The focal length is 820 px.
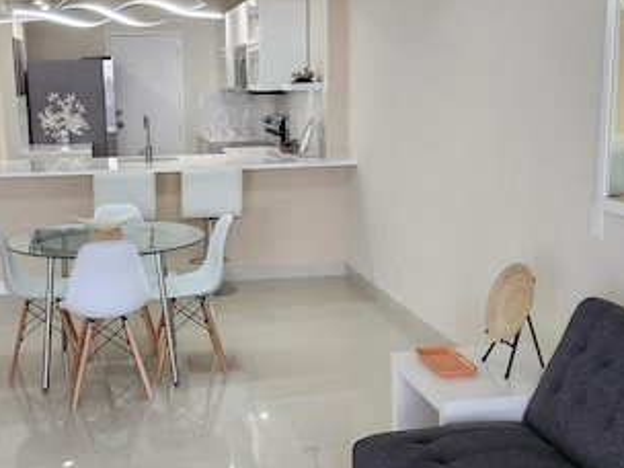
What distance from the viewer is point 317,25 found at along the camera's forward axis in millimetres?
6192

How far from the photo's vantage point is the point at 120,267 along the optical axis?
3.65 m

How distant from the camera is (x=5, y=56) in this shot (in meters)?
6.51

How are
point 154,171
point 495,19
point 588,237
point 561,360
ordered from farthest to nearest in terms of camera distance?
1. point 154,171
2. point 495,19
3. point 588,237
4. point 561,360

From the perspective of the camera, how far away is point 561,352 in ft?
8.62

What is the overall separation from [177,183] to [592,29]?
3543mm

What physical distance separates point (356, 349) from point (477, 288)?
31.1 inches

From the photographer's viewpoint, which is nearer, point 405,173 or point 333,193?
point 405,173

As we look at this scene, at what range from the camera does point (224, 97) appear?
345 inches

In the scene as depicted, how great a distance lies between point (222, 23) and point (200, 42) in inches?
13.6

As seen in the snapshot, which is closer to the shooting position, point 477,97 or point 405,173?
point 477,97

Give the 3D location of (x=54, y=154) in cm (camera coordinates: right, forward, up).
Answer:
(-213, 663, 66)

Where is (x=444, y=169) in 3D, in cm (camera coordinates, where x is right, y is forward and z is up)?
(69, 446, 34)

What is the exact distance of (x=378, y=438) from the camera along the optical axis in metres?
2.49

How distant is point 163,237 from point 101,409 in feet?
3.07

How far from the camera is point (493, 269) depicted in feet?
13.0

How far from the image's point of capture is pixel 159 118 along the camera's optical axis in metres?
8.74

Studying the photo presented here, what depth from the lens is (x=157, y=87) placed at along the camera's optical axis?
28.5 ft

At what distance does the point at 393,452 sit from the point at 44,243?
2.37m

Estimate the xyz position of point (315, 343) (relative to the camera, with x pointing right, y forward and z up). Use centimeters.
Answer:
(1, 466, -62)

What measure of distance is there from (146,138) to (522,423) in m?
6.72

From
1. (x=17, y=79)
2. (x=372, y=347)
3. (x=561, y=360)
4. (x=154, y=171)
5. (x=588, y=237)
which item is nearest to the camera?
(x=561, y=360)

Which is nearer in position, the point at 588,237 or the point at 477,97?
the point at 588,237
